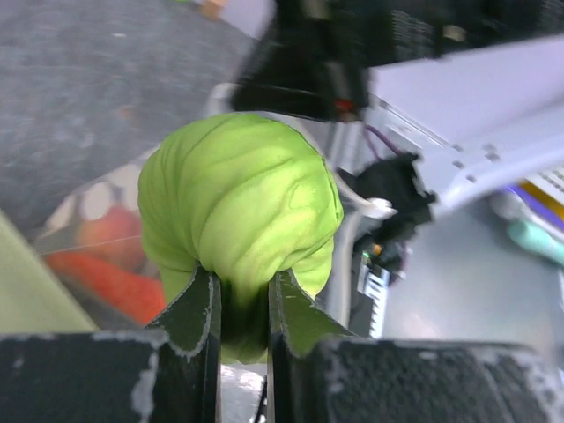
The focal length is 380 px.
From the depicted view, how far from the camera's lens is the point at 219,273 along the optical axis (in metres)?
0.11

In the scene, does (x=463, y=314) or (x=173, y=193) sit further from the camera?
(x=463, y=314)

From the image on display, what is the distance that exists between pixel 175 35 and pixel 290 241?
515 millimetres

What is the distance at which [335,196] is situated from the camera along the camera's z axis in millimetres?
136

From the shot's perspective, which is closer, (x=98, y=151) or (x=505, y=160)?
(x=505, y=160)

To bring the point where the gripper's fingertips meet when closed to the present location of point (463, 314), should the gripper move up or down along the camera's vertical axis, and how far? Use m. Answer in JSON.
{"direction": "down", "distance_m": 0.131}

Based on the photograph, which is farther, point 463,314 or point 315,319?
point 463,314

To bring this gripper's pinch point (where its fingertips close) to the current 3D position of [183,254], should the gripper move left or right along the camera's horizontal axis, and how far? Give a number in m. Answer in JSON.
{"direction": "left", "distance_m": 0.021}

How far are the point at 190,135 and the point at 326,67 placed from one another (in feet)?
0.35

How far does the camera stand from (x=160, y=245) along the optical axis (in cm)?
13.7

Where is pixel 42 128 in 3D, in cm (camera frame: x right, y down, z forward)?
(-25.4, -8.9, 38.4)

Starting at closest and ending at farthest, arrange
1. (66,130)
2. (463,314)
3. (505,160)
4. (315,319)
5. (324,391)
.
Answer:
(324,391)
(315,319)
(505,160)
(66,130)
(463,314)

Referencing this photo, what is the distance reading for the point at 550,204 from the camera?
0.73m

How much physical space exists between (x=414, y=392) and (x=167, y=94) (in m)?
0.51

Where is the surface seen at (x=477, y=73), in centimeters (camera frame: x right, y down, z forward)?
(30.5, -21.7, 61.9)

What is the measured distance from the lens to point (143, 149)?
1.419 feet

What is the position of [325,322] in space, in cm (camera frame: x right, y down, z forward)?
(0.9, 2.3, 8.1)

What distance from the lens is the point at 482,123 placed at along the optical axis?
2.263ft

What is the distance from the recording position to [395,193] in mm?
401

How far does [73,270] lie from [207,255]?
0.765 ft

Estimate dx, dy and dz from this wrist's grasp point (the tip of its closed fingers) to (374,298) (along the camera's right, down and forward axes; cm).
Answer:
(13.1, 9.4, 35.5)

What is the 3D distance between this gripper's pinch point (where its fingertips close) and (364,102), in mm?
118

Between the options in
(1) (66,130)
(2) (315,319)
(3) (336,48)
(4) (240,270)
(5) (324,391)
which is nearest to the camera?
(5) (324,391)

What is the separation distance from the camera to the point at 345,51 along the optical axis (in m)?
0.18

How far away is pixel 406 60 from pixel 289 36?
0.06 meters

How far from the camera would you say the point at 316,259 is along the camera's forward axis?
0.440 ft

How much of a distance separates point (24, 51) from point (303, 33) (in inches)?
15.35
